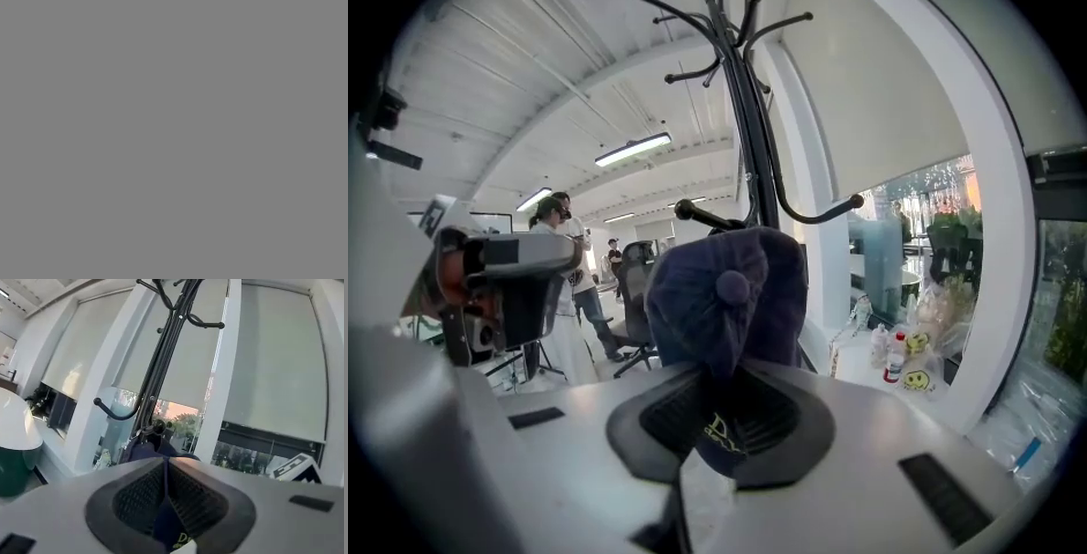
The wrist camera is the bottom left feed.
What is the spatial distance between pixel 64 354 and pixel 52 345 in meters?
0.531

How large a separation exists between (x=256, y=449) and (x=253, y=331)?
0.885 metres

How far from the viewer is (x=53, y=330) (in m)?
1.572

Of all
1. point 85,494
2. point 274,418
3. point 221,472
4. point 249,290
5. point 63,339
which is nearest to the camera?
point 85,494

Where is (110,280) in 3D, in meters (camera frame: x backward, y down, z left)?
(-1.286, -1.944, 0.903)

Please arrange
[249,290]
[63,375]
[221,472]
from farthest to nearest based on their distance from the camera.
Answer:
[63,375], [249,290], [221,472]

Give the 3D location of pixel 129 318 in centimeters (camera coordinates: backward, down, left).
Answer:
(-101.6, -87.8, 38.8)

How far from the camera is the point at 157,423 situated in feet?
0.726

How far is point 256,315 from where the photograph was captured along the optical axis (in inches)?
34.20

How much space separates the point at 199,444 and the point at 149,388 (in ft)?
1.578

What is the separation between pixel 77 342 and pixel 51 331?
77.6 centimetres

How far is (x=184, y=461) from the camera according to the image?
0.354 ft

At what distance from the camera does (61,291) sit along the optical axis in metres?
1.581

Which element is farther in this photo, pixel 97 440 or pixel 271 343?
pixel 97 440

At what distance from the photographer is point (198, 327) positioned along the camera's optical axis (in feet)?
3.122

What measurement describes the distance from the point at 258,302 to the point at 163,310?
910 millimetres

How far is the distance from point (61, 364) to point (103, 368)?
119.9 cm

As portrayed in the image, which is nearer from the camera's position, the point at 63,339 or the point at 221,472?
the point at 221,472

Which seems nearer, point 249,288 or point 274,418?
point 274,418

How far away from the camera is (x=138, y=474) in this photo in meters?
0.087

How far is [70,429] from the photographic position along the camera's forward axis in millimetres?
1033

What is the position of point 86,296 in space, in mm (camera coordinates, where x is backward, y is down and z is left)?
(-1593, -2073, 1531)

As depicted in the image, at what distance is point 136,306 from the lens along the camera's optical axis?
3.347 ft
